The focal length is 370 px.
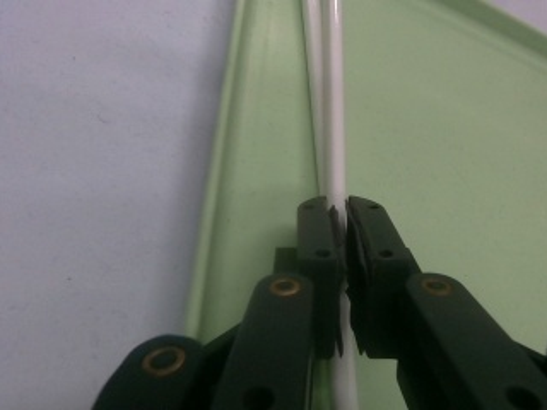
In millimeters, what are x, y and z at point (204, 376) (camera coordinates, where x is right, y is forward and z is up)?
(-10, 57, -26)

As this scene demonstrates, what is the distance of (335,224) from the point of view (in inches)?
3.89

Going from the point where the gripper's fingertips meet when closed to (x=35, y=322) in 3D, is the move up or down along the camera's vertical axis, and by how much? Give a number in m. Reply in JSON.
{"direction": "down", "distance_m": 0.019}

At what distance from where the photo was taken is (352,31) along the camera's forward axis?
0.165 m

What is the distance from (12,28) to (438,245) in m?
0.155

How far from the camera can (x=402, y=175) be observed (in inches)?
5.66

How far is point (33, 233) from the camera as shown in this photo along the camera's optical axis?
0.093 metres

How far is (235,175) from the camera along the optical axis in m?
0.117

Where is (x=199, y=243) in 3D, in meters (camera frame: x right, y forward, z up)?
(-0.020, 0.106, -0.011)

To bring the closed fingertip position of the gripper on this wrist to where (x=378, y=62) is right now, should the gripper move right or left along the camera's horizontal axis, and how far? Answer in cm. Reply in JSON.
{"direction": "right", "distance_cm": 2.9}

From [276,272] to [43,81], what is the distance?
0.086m

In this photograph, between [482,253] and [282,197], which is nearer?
[282,197]

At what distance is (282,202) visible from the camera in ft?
0.393

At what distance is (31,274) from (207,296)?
4.1 cm

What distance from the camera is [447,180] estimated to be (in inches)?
6.00

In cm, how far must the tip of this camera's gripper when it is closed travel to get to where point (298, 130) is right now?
3.9

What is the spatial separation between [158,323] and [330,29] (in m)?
0.122

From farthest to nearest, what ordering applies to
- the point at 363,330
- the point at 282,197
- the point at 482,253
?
the point at 482,253 > the point at 282,197 > the point at 363,330

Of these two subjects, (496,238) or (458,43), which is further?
(458,43)

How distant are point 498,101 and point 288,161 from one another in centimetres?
13.9

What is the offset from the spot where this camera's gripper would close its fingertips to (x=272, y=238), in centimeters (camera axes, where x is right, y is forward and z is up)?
(-1.8, 0.2, -0.3)

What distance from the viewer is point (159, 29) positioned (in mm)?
129

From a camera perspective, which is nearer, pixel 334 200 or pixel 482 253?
pixel 334 200

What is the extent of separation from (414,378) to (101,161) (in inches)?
3.68

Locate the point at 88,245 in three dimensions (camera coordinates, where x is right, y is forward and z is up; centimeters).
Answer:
(-4.6, 9.6, -1.0)

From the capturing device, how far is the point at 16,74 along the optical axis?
10.6cm

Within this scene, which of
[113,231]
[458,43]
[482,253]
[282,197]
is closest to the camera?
[113,231]
